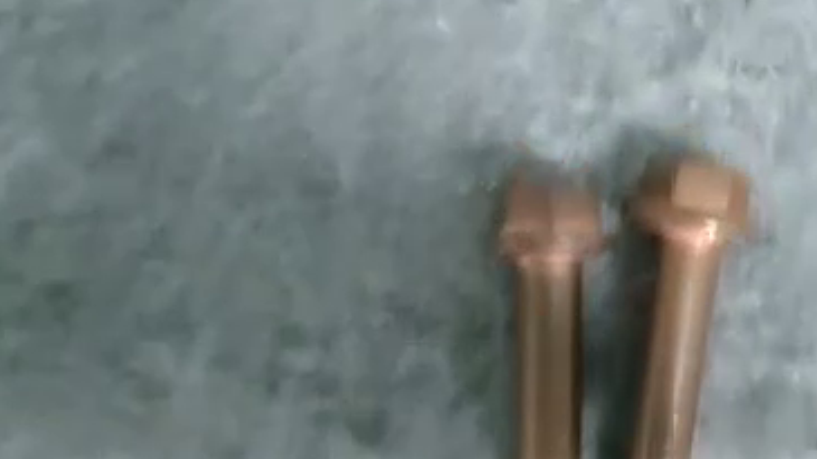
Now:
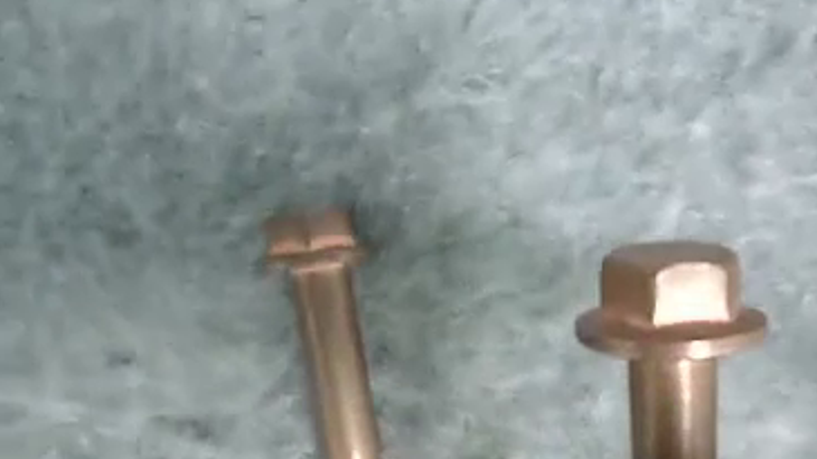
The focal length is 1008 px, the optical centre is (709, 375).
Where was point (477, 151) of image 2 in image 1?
[739, 150]
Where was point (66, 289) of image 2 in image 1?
[235, 249]
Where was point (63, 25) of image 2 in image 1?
out of view
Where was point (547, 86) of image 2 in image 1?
out of view
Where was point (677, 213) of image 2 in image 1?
out of view
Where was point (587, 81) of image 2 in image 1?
out of view
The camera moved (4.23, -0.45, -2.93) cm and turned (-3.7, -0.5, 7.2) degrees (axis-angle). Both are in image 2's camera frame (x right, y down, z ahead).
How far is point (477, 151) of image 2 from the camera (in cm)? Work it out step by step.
Match in image 1: (739, 150)
Lens distortion: small
Without the rotation = (739, 150) rotated by (3.7, 0.5, -7.2) degrees = (715, 78)
Disparity in x = 715 - 477 = 238 px
Pixels from centre = 715 - 709 = 6 px
Depth = (focal length * move right - pixels from centre * move ahead) / disparity = (1008 * 4.23 - 6 * (-2.93)) / 238 = (4263.84 - (-17.58)) / 238 = 4281.42 / 238 = 18.0 cm
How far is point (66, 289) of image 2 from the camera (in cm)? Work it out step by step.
Match in image 1: (235, 249)
Lens distortion: small
Without the rotation = (235, 249) rotated by (3.7, 0.5, -7.2) degrees = (226, 244)
Disparity in x = 226 - 66 = 160 px
Pixels from centre = 226 - 709 = -483 px
Depth = (focal length * move right - pixels from centre * move ahead) / disparity = (1008 * 4.23 - (-483) * (-2.93)) / 160 = (4263.84 - 1415.19) / 160 = 2848.65 / 160 = 17.8 cm
